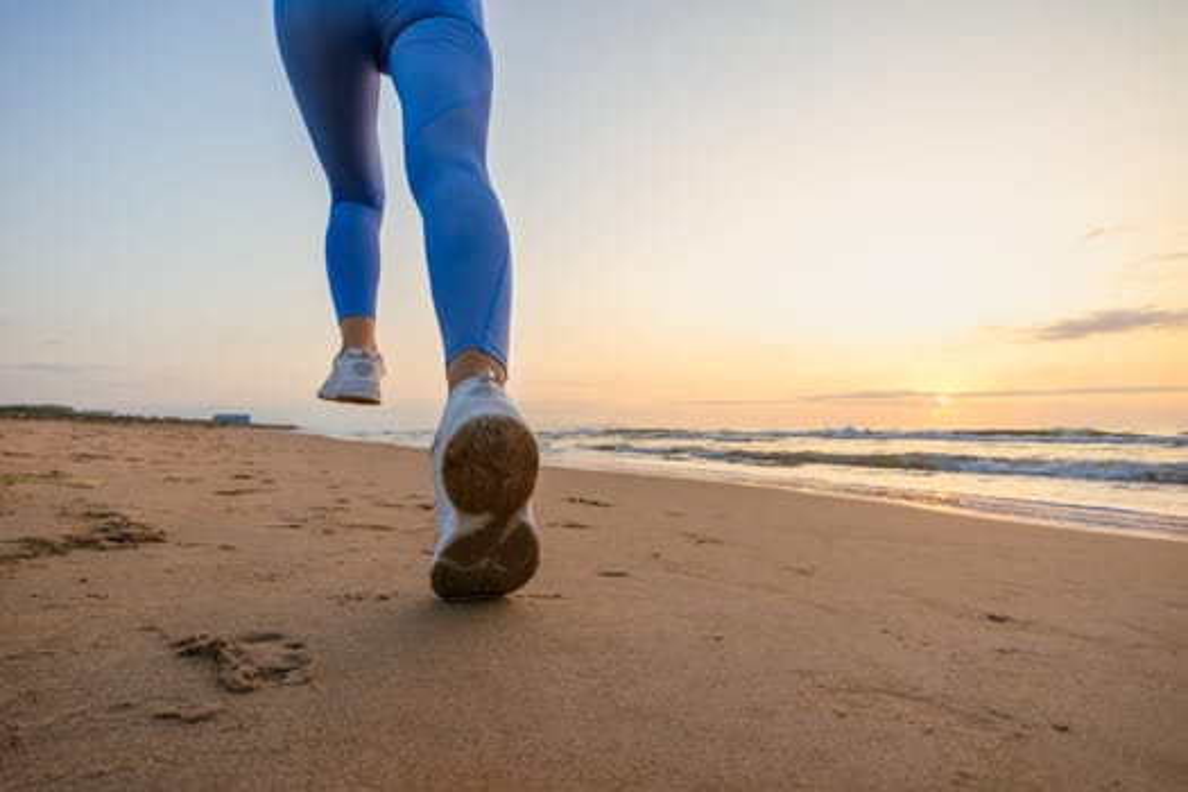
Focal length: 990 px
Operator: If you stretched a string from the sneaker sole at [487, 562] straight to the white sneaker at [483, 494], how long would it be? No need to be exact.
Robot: About 10 cm.
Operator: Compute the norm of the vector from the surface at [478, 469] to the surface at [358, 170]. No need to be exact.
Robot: About 60 cm.
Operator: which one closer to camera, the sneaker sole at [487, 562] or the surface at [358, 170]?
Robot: The sneaker sole at [487, 562].
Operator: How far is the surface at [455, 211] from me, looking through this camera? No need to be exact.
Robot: About 97 cm.
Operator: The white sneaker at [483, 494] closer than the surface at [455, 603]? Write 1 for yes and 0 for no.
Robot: 1
